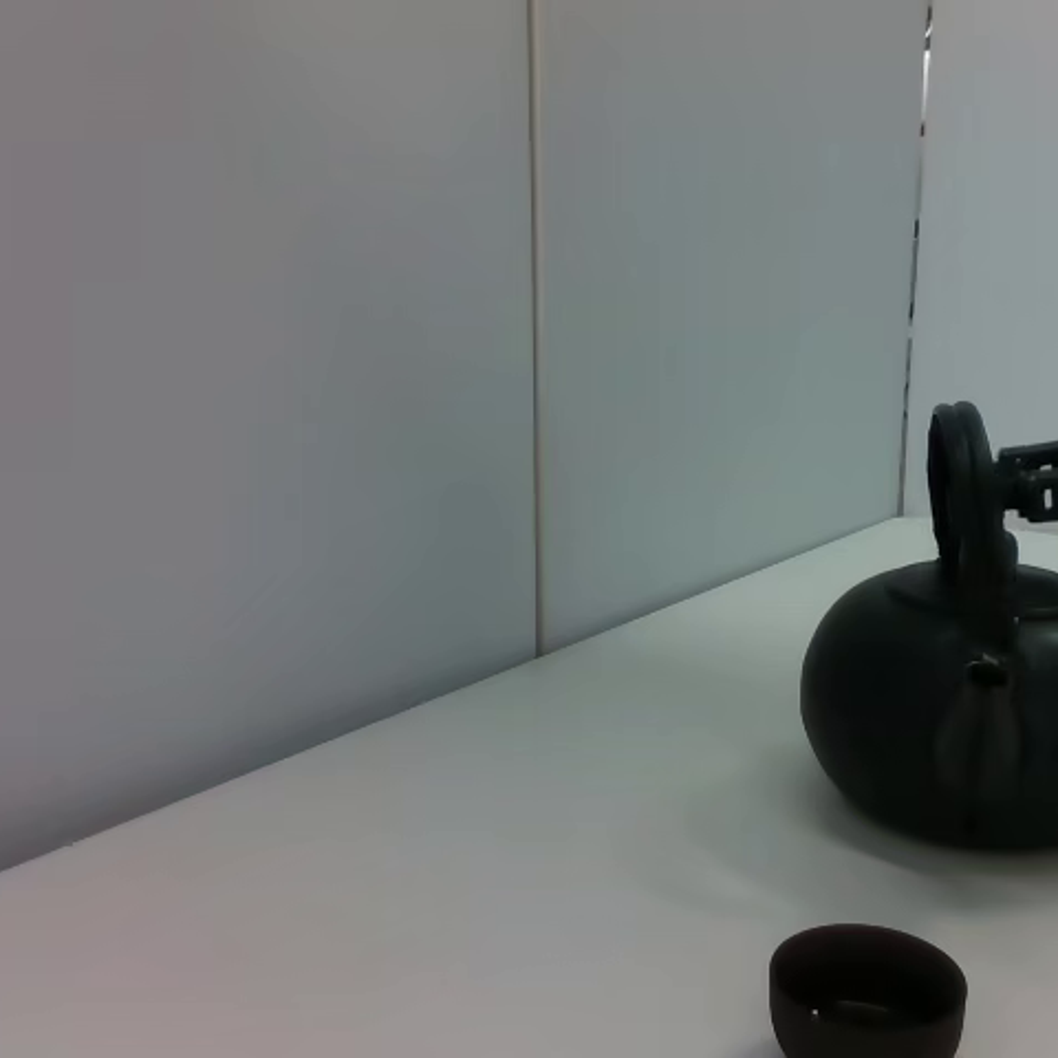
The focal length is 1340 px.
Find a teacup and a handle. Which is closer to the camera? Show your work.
Teacup: pixel (869, 995), depth ≈ 37.8 cm
Handle: pixel (957, 488), depth ≈ 46.2 cm
Comparison: 37.8 < 46.2
Closer: teacup
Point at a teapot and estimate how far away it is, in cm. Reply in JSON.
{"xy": [990, 706], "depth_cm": 44.4}
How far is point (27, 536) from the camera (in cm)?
47.2
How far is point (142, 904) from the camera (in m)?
0.452
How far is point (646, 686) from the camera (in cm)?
64.9
